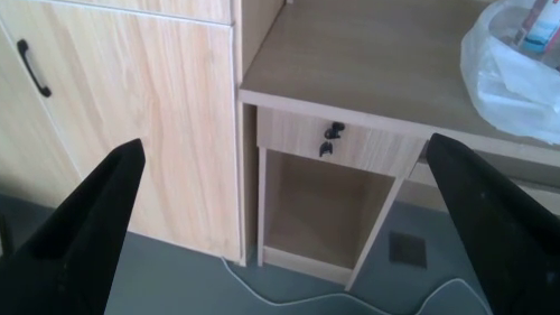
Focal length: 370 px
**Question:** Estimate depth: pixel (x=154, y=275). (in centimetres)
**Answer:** 99.6 cm

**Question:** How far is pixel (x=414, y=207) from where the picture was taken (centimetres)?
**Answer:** 118.1 cm

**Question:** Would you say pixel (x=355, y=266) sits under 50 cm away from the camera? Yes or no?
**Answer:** no

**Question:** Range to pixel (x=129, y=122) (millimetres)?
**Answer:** 680 mm

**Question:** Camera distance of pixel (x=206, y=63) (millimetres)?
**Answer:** 557 mm

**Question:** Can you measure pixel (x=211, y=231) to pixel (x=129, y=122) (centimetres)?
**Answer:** 34.9 cm

